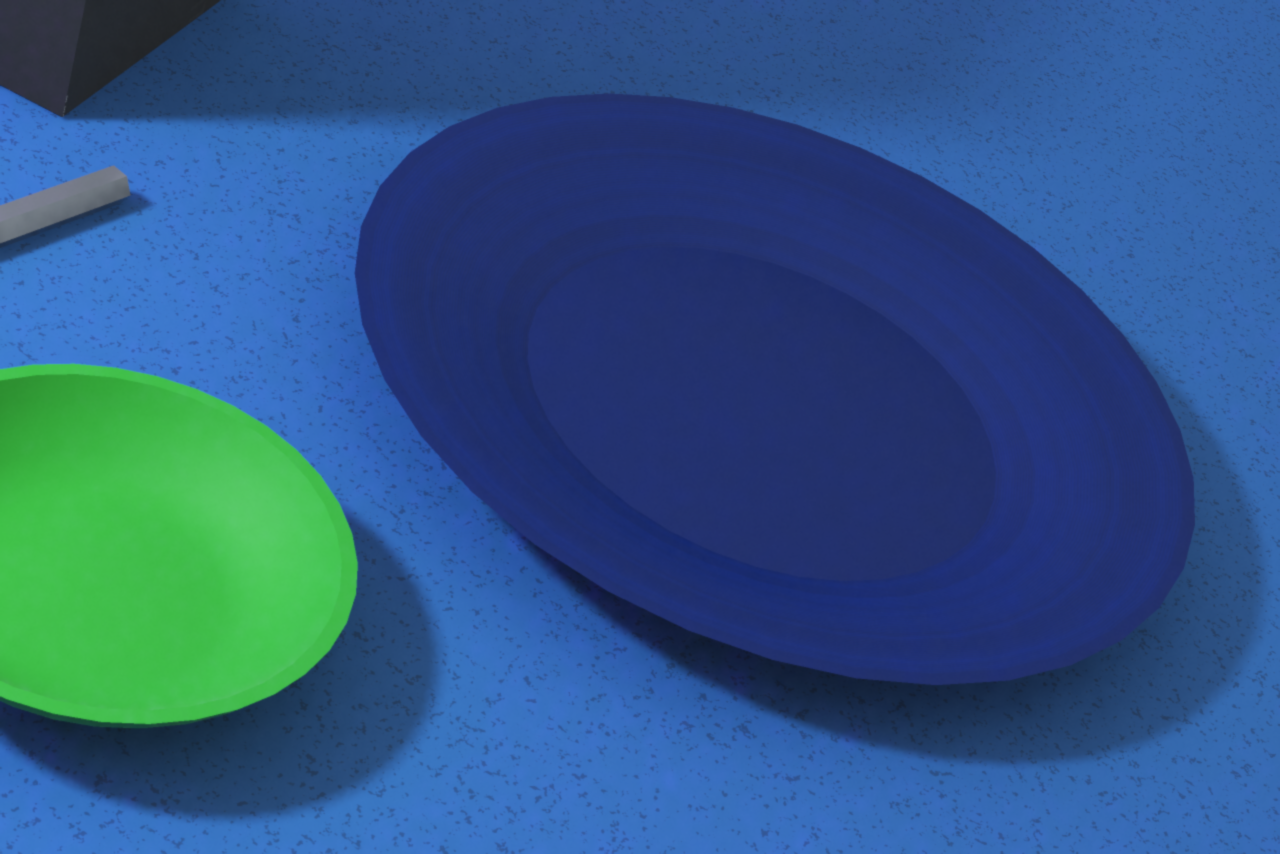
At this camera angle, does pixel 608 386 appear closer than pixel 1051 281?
Yes

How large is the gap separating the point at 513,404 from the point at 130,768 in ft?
0.428

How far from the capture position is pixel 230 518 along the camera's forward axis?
47.7cm

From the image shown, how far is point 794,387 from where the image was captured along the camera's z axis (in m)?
0.570

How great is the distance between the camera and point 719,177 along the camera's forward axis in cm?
61.3

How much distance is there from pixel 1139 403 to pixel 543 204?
14.7cm

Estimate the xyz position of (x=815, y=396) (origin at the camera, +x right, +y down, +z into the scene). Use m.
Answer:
(0.040, -0.007, 0.570)

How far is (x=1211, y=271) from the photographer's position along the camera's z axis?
67.7cm

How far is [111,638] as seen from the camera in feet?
1.472

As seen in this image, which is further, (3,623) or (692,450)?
(692,450)

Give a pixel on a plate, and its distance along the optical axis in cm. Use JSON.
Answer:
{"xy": [775, 389], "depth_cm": 56.8}

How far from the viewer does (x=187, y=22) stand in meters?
0.611

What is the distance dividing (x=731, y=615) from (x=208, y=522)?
4.04 inches

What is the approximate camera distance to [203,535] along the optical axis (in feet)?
1.559

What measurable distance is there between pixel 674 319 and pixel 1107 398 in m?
0.104

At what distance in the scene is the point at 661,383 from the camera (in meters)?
0.556

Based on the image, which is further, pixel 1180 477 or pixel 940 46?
pixel 940 46

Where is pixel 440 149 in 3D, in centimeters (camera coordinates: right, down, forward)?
(-4.6, -6.4, 57.3)
